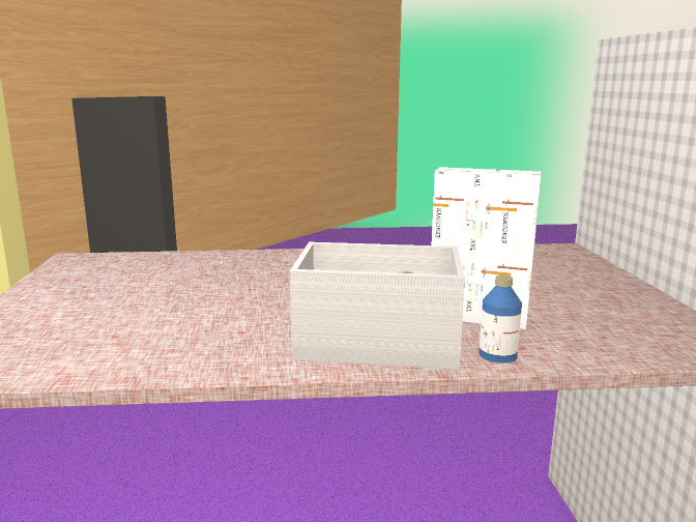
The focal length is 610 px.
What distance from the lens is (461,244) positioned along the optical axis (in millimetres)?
1244

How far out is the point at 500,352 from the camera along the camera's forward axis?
109.6cm

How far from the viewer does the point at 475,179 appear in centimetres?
120.0

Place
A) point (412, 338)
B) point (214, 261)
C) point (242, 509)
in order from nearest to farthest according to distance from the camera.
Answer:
point (412, 338), point (214, 261), point (242, 509)

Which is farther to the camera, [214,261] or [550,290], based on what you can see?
[214,261]

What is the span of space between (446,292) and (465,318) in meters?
0.266

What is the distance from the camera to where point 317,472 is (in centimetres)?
216.7

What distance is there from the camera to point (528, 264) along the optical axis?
1.212 metres

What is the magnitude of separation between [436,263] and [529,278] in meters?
0.186

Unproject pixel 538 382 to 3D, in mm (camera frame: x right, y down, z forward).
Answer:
(328, 210, 1060)

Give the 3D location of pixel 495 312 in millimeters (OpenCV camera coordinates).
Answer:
(260, 90, 1079)

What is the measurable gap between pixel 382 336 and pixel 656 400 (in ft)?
2.790

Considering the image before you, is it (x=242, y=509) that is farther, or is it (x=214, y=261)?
(x=242, y=509)

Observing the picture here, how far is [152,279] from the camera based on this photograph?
5.082 feet

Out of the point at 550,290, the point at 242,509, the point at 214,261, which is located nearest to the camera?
the point at 550,290

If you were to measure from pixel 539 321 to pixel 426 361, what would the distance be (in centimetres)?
34.4

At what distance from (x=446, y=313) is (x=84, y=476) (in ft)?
5.510

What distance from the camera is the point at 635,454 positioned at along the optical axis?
1614mm

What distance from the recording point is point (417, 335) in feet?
3.498

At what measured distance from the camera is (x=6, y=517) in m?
1.918

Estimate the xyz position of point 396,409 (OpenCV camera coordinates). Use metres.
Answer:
(0.204, 0.632, 2.591)

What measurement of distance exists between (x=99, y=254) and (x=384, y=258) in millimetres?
969
